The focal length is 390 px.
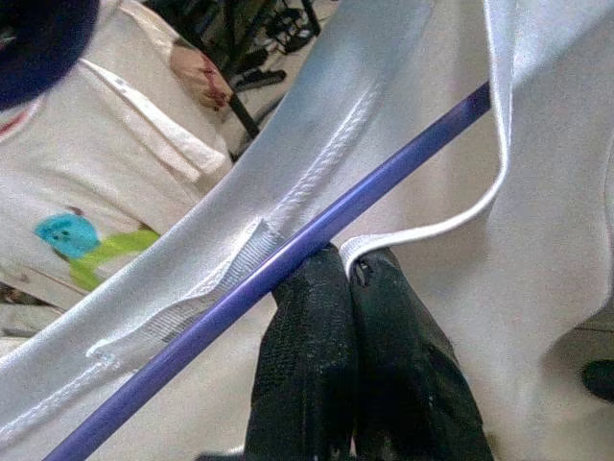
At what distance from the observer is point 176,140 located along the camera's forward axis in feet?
1.92

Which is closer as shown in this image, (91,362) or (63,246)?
(91,362)

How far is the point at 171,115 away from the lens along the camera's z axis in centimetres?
64.5

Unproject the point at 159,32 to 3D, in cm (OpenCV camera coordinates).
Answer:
(-23.3, -30.8, 60.3)

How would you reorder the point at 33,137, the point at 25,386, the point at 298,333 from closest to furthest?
1. the point at 298,333
2. the point at 25,386
3. the point at 33,137

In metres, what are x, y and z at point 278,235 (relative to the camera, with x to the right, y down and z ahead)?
(-0.009, 0.002, 0.109)

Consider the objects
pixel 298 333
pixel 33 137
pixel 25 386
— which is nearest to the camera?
pixel 298 333

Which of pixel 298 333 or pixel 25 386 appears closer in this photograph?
pixel 298 333

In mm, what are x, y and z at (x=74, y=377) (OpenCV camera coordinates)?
(-67, 42, 110)

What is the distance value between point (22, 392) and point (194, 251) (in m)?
0.06

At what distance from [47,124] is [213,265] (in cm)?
54.8

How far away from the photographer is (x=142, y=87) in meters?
0.62

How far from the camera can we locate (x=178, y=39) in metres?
0.62

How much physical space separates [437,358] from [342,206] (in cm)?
3.8

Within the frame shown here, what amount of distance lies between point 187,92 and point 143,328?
0.65 metres

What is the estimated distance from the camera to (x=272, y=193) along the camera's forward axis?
0.366 ft

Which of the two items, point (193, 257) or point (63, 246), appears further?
point (63, 246)

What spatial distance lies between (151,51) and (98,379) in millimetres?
629

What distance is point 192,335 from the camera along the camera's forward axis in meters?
0.08

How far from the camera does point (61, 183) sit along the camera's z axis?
1.852ft

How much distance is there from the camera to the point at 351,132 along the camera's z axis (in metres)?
0.11

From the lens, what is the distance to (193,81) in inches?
25.81

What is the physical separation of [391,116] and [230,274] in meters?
0.07
